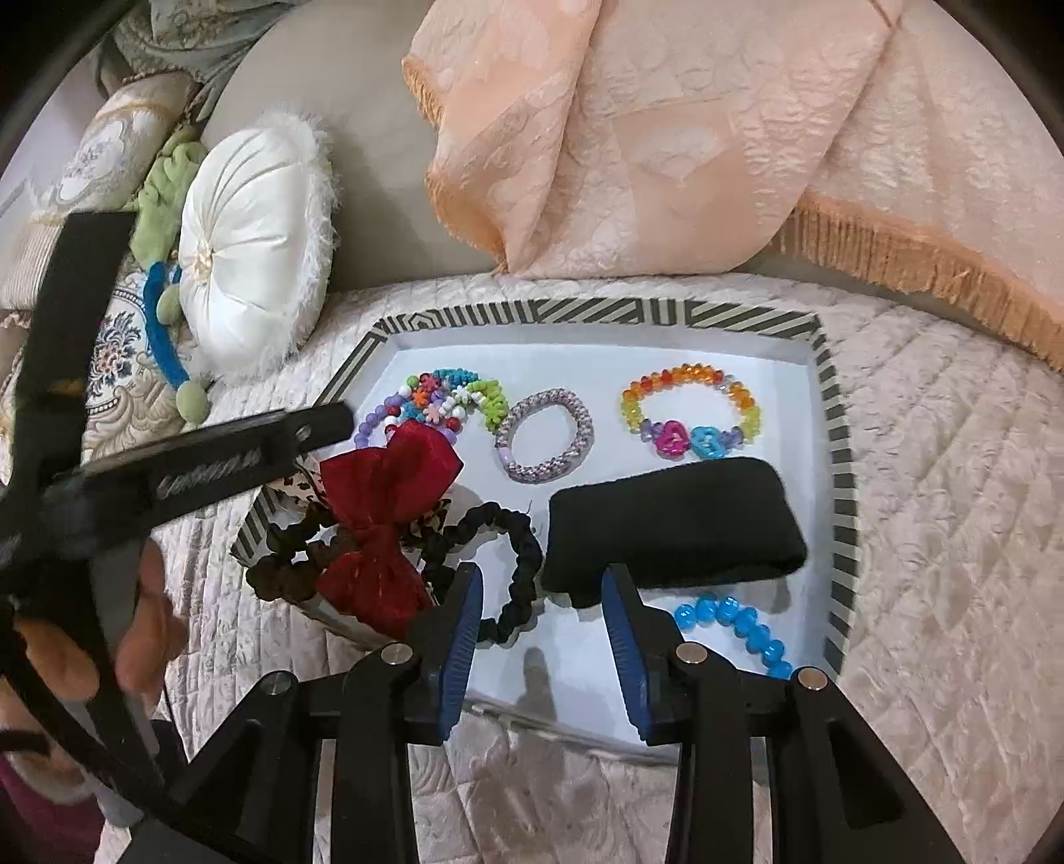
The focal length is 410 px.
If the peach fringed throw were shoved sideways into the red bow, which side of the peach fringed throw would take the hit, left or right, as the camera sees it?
left
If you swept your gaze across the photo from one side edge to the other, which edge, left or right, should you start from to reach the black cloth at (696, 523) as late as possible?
left
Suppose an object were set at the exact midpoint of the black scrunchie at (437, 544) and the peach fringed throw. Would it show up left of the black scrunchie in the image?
no
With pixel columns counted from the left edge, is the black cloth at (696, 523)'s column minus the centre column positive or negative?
positive
